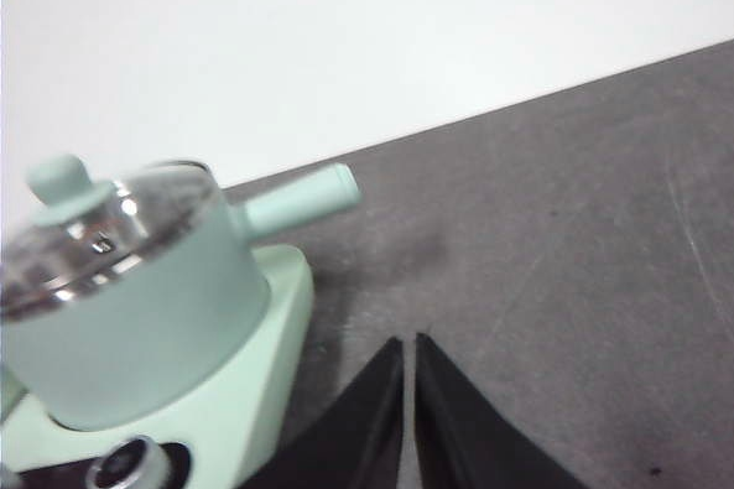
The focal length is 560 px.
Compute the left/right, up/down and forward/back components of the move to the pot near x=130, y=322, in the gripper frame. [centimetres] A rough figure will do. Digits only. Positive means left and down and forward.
(+14, +8, +15)
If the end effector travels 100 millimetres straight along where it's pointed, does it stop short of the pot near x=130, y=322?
Yes
